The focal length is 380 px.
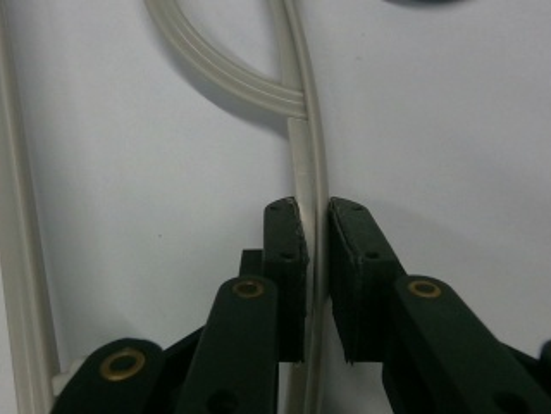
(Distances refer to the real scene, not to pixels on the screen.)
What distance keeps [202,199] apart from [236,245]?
0.061ft

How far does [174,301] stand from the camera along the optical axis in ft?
0.345

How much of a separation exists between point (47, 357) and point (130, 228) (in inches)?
1.58

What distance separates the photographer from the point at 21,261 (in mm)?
92

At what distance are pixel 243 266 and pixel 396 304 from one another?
32mm

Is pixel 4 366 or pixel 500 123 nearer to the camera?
pixel 4 366

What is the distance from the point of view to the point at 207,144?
4.60 inches

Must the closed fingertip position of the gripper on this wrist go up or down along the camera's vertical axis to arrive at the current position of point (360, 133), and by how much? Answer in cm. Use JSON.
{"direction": "up", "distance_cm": 2.9}

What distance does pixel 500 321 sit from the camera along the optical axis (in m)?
0.102

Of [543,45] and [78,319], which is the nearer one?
[78,319]

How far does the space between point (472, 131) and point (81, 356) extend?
4.93 inches

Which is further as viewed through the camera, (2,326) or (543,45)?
(543,45)

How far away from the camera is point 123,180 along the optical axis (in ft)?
0.385

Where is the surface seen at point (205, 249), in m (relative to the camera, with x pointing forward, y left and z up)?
(0.111, 0.021, -0.013)

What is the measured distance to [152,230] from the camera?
113mm

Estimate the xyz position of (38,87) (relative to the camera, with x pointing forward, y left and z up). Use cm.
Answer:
(11.0, 7.0, 3.5)

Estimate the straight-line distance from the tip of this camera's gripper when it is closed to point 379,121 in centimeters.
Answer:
4.0

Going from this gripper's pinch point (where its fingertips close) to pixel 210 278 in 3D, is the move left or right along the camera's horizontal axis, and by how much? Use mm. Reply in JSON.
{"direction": "left", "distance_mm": 29}

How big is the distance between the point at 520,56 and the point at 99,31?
0.142 m

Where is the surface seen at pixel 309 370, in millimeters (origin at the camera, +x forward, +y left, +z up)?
(86, -8, -38)

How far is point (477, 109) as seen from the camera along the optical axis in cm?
11.6

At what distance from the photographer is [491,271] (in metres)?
0.105

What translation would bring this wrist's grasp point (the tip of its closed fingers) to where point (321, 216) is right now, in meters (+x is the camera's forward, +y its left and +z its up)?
(-0.021, -0.001, 0.004)

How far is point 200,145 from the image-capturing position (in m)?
0.119

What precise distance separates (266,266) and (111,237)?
2.49 inches
